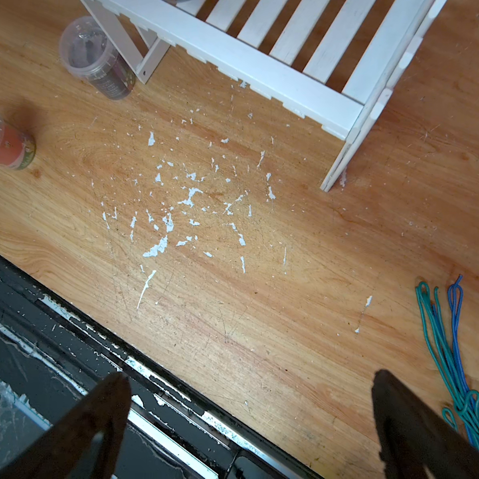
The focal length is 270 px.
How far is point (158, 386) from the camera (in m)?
0.323
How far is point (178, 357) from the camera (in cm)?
32.2
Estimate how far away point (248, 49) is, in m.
0.205
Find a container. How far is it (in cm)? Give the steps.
Location: (90, 55)
Opposite edges: (75, 76), (115, 47)
Size in the image = √((115 - 75)² + (76 - 47)²) = 49 px
Actual size ≈ 5.7 cm
Distance from the camera = focal length · actual size / size in the image = 270 · 5.7 / 49 = 31.4 cm
